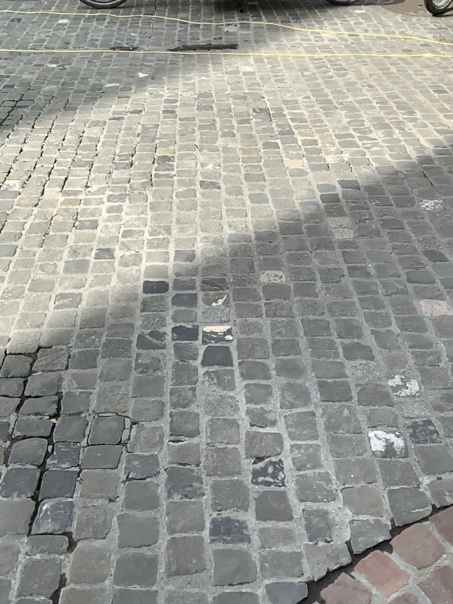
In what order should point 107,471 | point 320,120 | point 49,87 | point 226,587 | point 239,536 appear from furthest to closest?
point 49,87 → point 320,120 → point 107,471 → point 239,536 → point 226,587

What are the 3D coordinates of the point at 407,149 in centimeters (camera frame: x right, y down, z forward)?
(93, -78, 351)

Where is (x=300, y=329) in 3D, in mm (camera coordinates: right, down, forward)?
(250, 93, 2318)

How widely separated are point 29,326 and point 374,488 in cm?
125

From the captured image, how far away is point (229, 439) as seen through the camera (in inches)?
75.8

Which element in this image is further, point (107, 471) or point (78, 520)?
point (107, 471)

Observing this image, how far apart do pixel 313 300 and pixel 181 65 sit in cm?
295

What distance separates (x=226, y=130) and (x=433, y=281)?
5.45 ft

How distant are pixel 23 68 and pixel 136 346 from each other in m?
3.34

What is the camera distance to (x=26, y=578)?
5.17 feet

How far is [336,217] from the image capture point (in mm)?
2945

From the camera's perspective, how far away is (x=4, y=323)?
236 centimetres

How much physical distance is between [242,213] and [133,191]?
547 mm

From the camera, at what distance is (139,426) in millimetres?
1965

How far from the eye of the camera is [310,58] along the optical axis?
4.85 metres

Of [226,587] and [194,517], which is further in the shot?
[194,517]

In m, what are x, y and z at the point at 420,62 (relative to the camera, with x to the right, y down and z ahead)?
(1.34, -1.66, 4.73)

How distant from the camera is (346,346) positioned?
2.25 metres

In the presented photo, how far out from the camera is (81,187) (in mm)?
3181

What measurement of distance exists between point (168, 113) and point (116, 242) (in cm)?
146

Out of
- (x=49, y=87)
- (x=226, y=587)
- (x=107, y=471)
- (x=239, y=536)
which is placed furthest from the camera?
(x=49, y=87)

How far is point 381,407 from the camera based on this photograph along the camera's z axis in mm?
2031

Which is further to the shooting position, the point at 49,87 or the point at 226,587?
the point at 49,87
